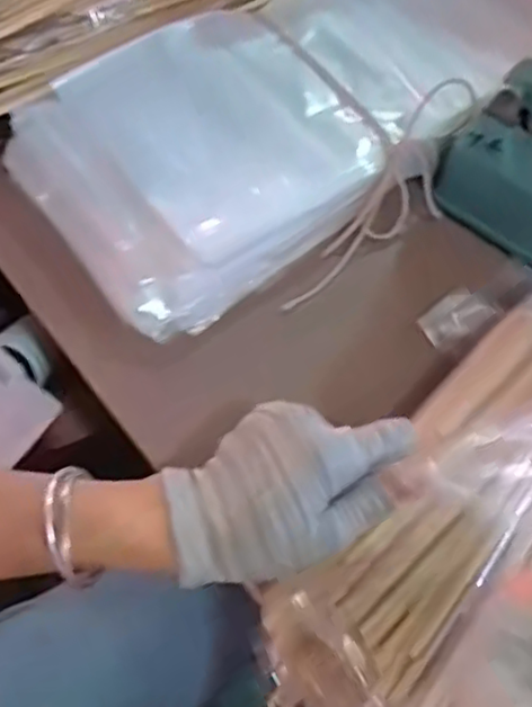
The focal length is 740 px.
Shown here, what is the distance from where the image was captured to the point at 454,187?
1.752 ft

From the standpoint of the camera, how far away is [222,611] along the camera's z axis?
523 millimetres

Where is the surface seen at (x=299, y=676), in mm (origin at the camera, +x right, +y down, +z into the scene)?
(17, 167, 387)

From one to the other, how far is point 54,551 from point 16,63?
1.398 ft

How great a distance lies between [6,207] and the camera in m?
0.55

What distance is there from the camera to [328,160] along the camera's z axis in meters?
0.53

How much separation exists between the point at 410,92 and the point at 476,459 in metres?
0.32

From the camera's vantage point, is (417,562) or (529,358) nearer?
(417,562)

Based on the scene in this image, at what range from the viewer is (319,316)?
514 millimetres

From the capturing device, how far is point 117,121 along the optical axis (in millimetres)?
529

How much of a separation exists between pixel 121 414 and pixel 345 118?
0.27m

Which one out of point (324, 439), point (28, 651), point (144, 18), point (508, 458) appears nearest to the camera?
point (324, 439)

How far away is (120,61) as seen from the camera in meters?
0.56

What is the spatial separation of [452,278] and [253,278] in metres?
0.14

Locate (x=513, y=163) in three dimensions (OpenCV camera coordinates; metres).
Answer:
(0.172, -0.132, 0.504)

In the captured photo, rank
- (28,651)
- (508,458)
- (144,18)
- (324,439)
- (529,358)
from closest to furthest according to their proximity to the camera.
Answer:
1. (324,439)
2. (508,458)
3. (529,358)
4. (28,651)
5. (144,18)

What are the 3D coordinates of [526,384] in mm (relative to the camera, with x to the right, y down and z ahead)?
(150, 18, 420)

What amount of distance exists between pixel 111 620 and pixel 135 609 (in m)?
0.02

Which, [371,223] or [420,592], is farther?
[371,223]

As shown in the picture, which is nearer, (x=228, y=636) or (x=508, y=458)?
(x=508, y=458)

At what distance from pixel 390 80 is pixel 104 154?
0.23 metres

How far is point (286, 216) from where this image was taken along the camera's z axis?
19.71 inches

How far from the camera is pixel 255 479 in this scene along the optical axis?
0.35m
